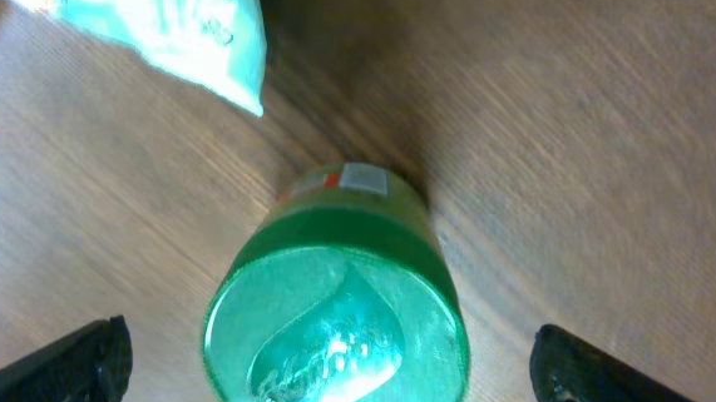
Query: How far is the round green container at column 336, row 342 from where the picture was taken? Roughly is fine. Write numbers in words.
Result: Ten centimetres
